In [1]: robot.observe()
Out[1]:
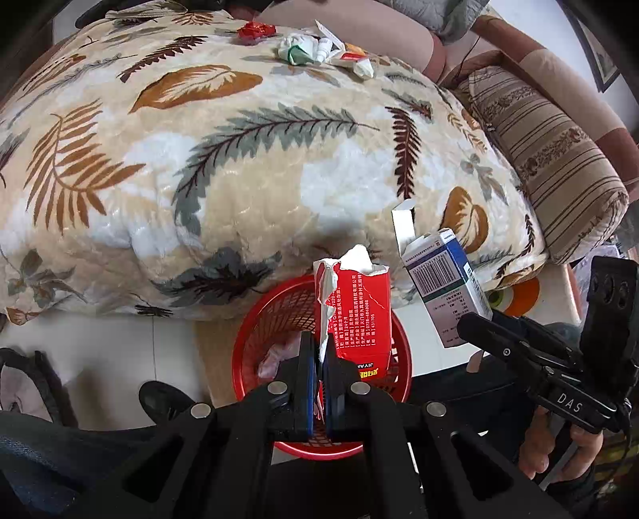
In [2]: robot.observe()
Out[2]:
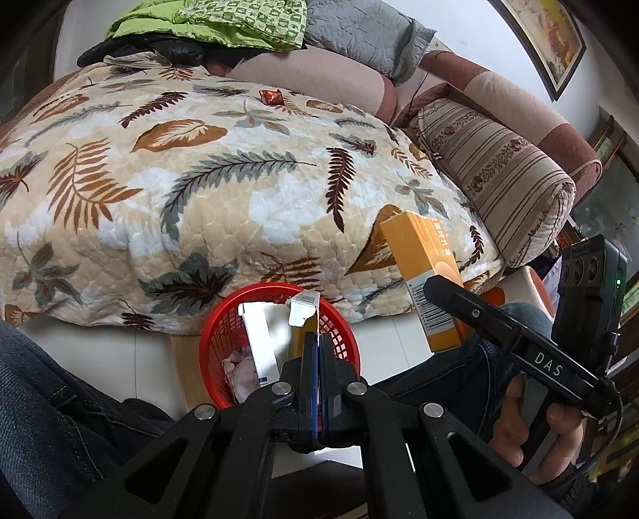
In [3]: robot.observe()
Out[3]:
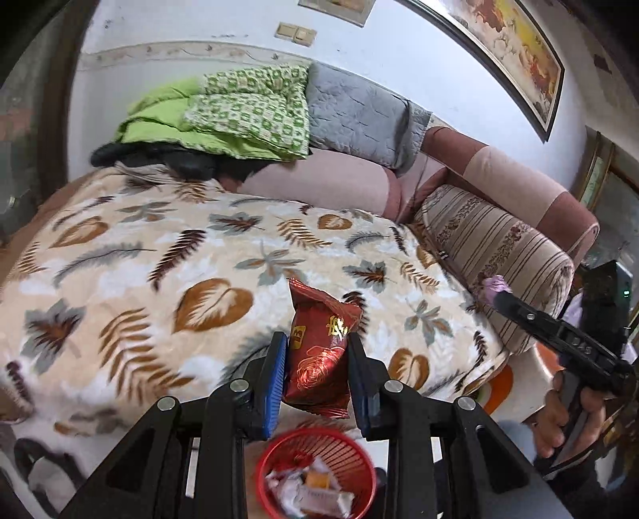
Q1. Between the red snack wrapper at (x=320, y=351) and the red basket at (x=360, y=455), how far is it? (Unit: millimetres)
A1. 398 millimeters.

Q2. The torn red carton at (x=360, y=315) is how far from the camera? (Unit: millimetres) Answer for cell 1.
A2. 139 millimeters.

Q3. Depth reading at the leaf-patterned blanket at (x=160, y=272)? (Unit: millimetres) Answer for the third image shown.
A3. 395 millimeters.

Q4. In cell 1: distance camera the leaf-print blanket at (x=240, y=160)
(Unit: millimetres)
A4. 176 millimeters.

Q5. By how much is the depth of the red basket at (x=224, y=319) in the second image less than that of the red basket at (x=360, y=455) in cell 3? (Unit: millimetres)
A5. 51 millimeters.

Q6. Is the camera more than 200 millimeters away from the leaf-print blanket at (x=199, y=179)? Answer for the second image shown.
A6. Yes.

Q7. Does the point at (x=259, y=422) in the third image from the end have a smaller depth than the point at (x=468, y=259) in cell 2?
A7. Yes.

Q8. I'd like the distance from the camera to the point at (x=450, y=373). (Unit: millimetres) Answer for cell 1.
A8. 329 millimeters.

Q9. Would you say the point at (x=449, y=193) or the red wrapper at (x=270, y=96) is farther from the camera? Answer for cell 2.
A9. The point at (x=449, y=193).

